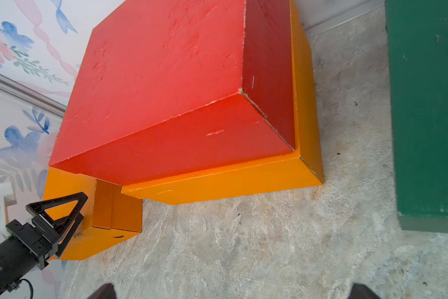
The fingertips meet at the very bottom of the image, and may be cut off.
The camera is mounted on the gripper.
The red shoebox: still ahead of the fingertips after they advance 40 cm in the direction they face?
A. No
B. Yes
A
The orange box @ column 295, row 170: still ahead of the fingertips after they advance 15 cm in the direction they face?
A. No
B. Yes
B
Quick one: in the hand's frame, is the red shoebox up or down from the tool line, and how far?
A. up by 3.6 cm
B. down by 3.6 cm
A
